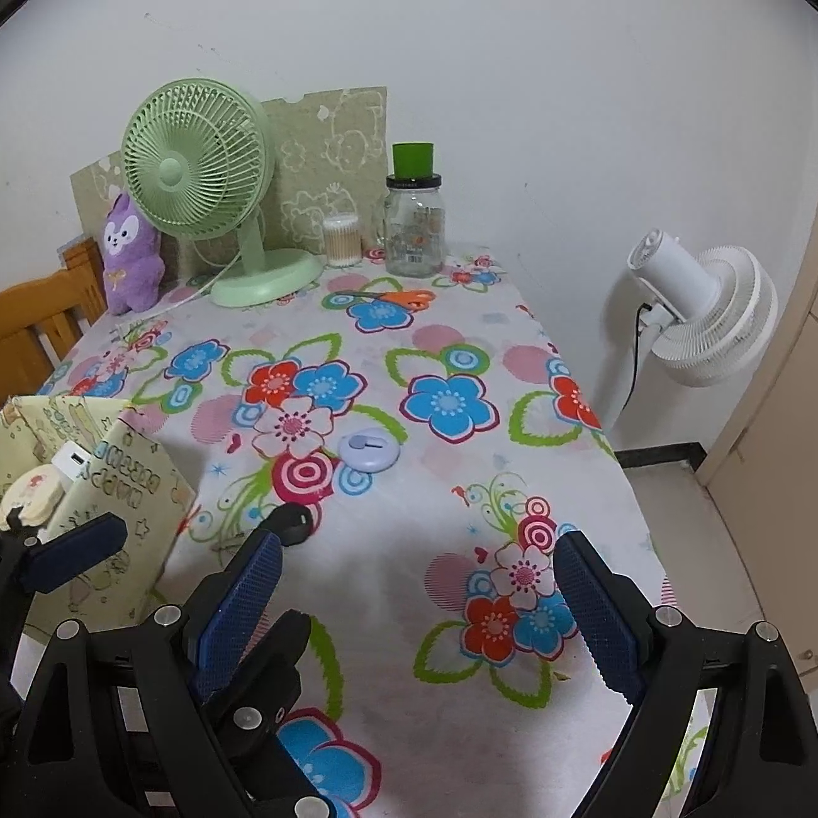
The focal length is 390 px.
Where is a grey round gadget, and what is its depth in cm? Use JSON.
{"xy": [372, 450], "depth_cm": 27.9}
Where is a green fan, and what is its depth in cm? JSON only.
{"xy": [197, 143], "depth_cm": 27.4}
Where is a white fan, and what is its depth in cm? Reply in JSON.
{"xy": [711, 316], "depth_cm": 48.1}
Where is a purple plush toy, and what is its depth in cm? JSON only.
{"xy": [134, 268], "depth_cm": 46.2}
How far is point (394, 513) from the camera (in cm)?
25.2
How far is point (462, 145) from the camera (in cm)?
49.2
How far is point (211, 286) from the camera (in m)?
0.518
